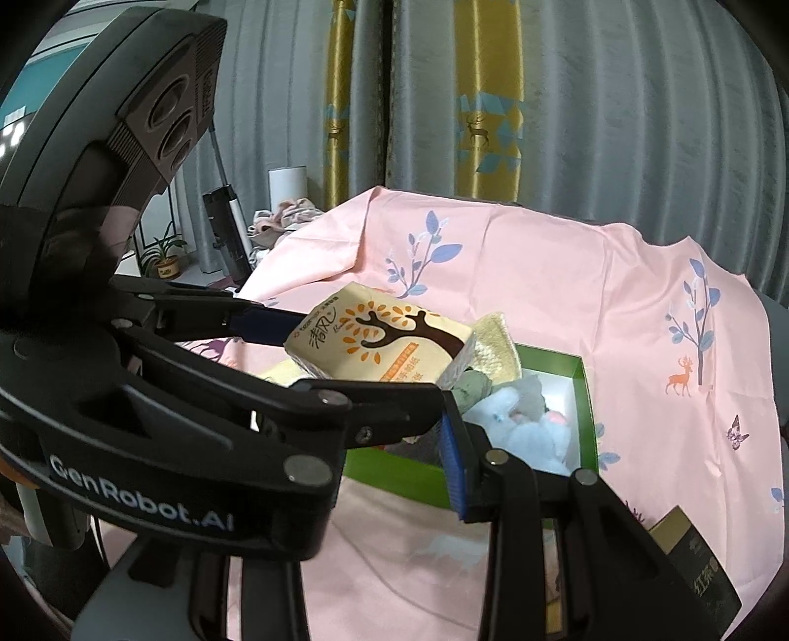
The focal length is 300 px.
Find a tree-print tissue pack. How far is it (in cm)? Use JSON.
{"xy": [360, 335], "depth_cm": 12.4}
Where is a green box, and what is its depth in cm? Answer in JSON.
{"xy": [417, 481], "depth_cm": 22.3}
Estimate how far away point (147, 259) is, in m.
1.618
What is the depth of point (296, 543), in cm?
3.8
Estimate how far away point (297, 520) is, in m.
0.037
